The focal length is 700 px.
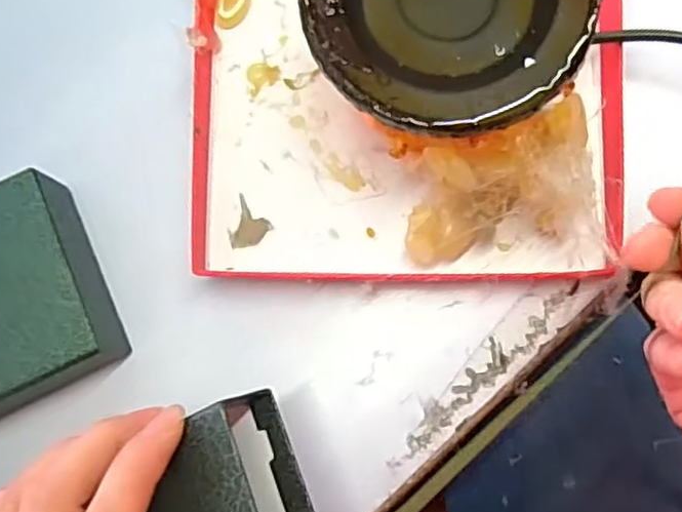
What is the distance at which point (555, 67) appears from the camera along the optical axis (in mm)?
258

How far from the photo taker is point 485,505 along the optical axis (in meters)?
0.45

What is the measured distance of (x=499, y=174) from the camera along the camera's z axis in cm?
28.0

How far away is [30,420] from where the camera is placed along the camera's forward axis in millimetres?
344

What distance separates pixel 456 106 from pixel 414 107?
16mm

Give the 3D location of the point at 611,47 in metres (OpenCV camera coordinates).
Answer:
(0.133, -0.102, 0.323)

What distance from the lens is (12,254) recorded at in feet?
1.04

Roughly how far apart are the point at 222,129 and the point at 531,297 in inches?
6.66

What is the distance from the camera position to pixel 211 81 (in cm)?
34.1

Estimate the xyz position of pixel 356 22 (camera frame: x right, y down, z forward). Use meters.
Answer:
(0.007, -0.094, 0.272)

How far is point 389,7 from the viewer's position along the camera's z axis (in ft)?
0.90

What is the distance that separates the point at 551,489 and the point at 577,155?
22.8 cm

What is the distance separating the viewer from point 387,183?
0.34 m

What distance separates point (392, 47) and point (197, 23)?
0.357 ft

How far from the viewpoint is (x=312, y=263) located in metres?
0.33

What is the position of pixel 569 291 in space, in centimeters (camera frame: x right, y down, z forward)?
(10.9, 1.6, 32.1)
